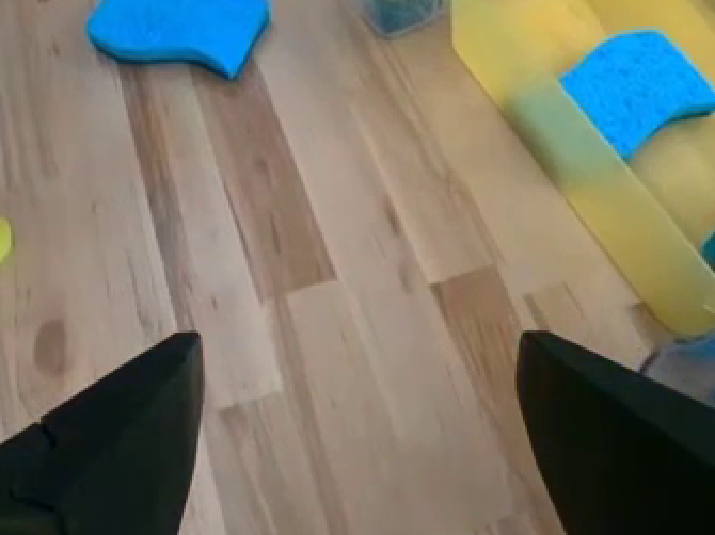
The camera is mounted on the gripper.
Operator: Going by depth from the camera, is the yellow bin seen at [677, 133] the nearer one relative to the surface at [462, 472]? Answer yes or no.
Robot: No.
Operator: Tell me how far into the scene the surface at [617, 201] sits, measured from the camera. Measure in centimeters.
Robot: About 34.5 cm.
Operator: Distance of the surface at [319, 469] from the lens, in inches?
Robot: About 12.8 in.
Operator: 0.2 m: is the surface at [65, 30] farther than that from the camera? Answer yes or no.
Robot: Yes.
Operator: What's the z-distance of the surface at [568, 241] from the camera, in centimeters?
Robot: About 38.4 cm.
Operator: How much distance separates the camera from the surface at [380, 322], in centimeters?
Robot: About 36.0 cm.
